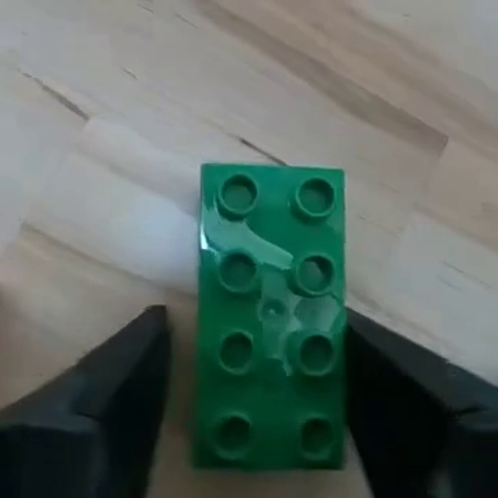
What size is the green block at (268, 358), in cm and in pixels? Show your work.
Physical span: about 5.8 cm
Endpoints: (267, 468), (271, 166)
Apparent span = sqrt((271 - 267)^2 + (468 - 166)^2) = 302 px
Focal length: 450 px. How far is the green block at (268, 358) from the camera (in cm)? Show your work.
Distance from the camera = focal length * physical span / apparent span = 450 * 5.8 / 302 = 8.6 cm
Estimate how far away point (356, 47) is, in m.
0.12
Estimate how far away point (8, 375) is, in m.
0.10
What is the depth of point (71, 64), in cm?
11.3
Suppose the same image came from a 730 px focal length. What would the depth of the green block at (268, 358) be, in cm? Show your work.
Distance from the camera = focal length * physical span / apparent span = 730 * 5.8 / 302 = 14.0 cm
